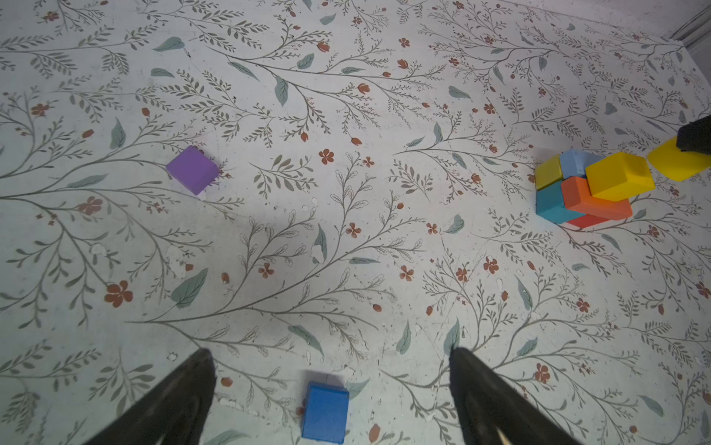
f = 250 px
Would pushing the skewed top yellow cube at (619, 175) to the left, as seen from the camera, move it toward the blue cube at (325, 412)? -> Yes
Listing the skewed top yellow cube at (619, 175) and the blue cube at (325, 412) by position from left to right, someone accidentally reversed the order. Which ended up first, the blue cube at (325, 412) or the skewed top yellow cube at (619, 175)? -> The skewed top yellow cube
